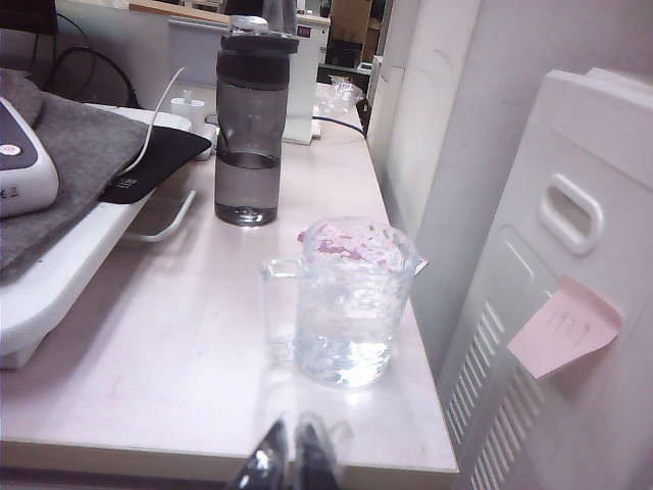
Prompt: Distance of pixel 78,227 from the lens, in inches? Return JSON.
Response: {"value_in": 13.7}

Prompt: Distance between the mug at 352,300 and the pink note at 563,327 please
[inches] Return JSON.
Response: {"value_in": 6.8}

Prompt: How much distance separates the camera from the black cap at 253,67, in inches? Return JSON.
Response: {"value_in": 17.1}

